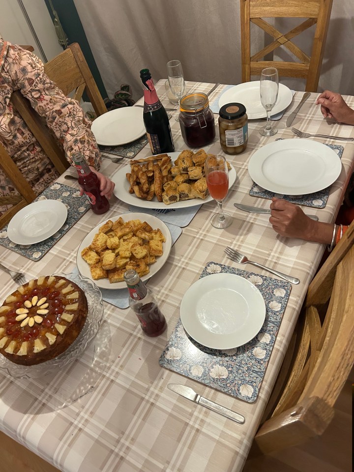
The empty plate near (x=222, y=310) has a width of 0.190 metres.
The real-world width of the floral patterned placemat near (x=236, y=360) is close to 0.285 metres.
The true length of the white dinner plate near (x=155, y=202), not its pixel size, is 0.345 metres.
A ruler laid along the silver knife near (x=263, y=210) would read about 0.226 metres.
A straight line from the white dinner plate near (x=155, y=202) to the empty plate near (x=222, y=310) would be 0.415 metres long.
